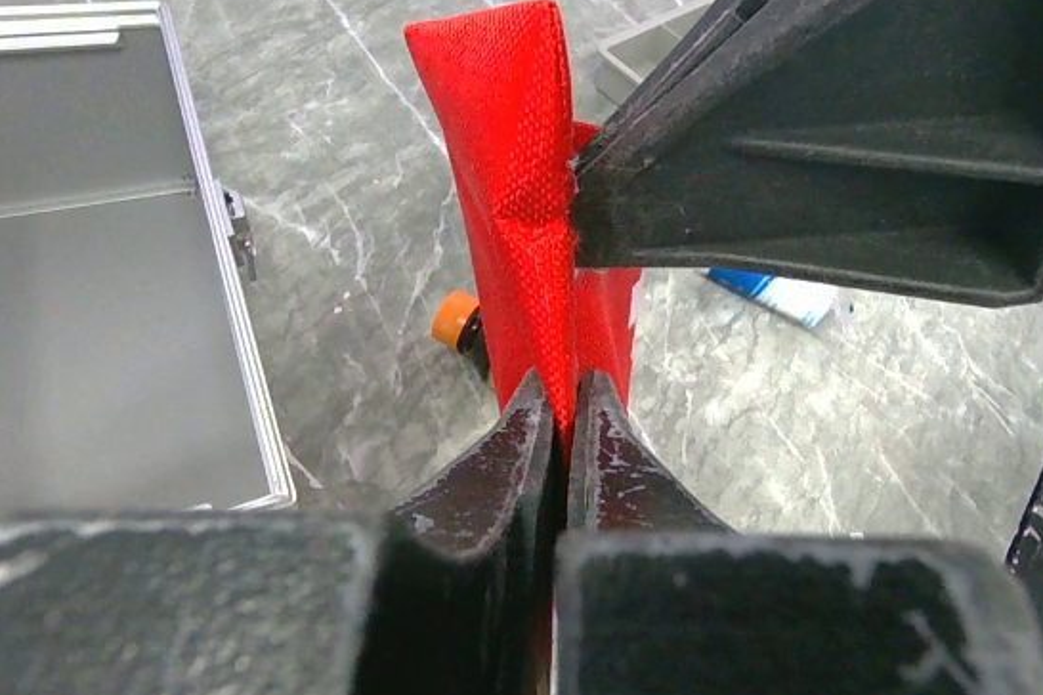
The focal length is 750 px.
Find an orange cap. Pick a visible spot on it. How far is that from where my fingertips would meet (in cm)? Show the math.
Where the fingertips would meet: pixel (613, 395), depth ≈ 14.9 cm
Orange cap: pixel (453, 314), depth ≈ 38.3 cm
Ahead = object depth − fingertip depth = 38.3 − 14.9 = 23.4 cm
Right of the fingertips ≈ -8.0 cm
Down from the fingertips ≈ -1.2 cm
Total distance = √(ahead² + right² + down²) = √(23.4² + (-8.0)² + (-1.2)²) = 24.8 cm
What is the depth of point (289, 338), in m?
0.386
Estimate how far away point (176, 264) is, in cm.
39.1
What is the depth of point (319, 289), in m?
0.408
